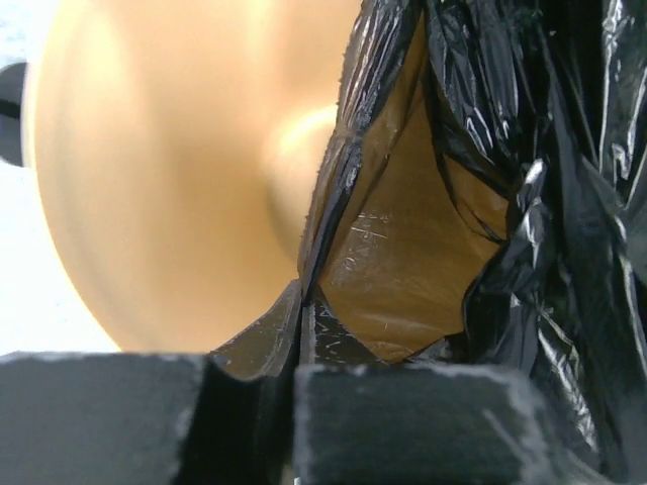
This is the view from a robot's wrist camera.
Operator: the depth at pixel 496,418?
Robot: Maybe 0.031 m.
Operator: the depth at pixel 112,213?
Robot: Maybe 0.192 m.
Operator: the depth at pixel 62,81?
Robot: Maybe 0.166 m.
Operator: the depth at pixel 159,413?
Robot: Maybe 0.031 m.
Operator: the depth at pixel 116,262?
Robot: Maybe 0.182 m.
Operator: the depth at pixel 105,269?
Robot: Maybe 0.175 m.
